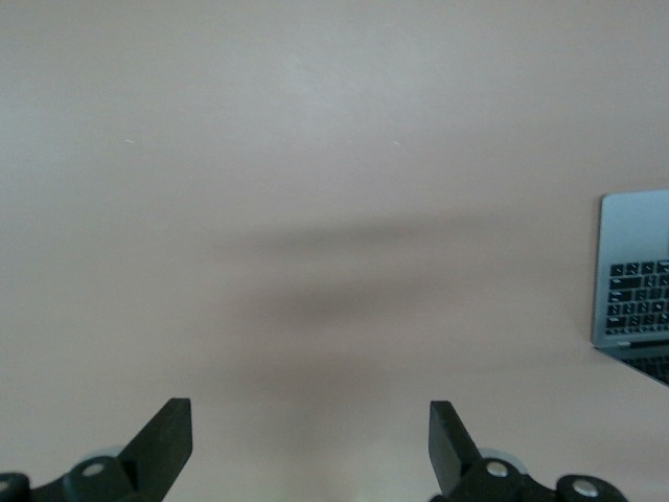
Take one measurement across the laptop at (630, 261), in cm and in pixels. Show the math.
Actual span ≈ 23.0 cm
Edge pixels: (630, 192), (630, 365)
Apparent span = 365 - 192 = 173 px
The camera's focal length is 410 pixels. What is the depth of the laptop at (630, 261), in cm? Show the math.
Depth = focal length * actual span / apparent span = 410 * 23.0 / 173 = 54.5 cm
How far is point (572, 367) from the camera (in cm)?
56.5
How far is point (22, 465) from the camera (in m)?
0.632
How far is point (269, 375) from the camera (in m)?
0.581
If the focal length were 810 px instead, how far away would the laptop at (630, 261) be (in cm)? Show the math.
Depth = focal length * actual span / apparent span = 810 * 23.0 / 173 = 107.7 cm
